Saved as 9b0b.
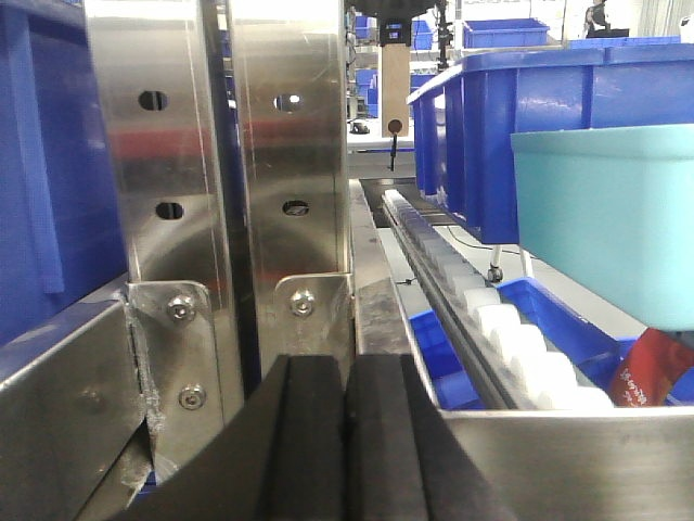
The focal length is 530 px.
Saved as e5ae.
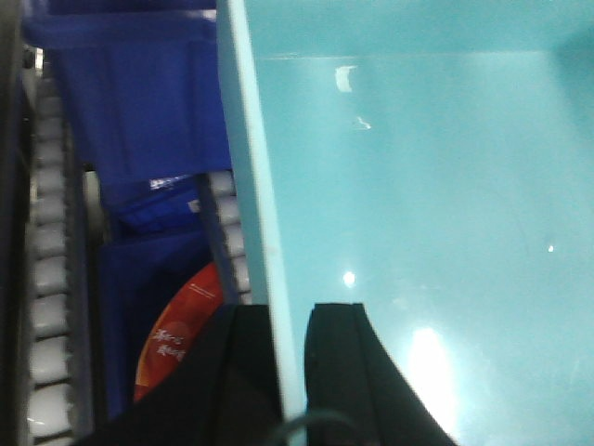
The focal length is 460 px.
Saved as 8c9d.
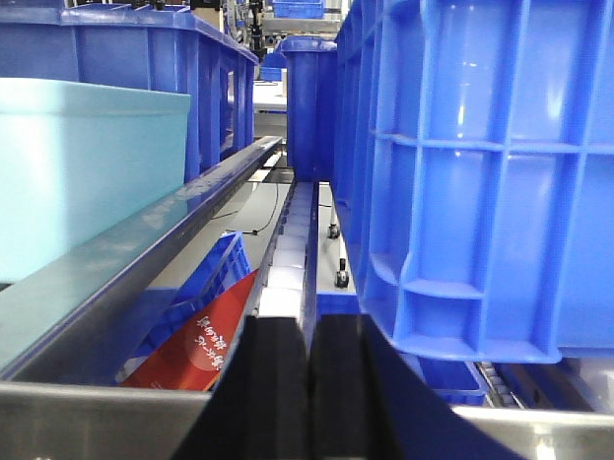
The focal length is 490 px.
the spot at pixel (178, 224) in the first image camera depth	24.9 centimeters
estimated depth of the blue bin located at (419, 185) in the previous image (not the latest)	23.2 centimeters
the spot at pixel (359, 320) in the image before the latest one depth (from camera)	10.1 centimeters
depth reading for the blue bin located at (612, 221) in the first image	29.9 centimeters
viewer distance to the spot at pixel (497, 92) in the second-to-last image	26.1 centimeters
